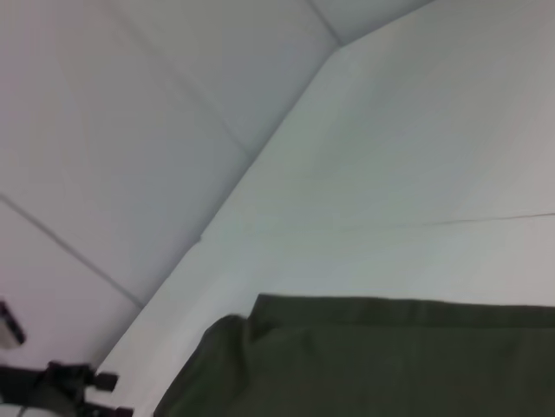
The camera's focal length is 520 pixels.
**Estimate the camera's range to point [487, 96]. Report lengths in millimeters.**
661mm

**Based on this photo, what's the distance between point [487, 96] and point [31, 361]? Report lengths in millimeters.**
787mm

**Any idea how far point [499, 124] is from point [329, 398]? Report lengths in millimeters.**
358mm

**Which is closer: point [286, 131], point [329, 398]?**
point [329, 398]

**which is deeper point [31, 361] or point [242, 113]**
point [242, 113]

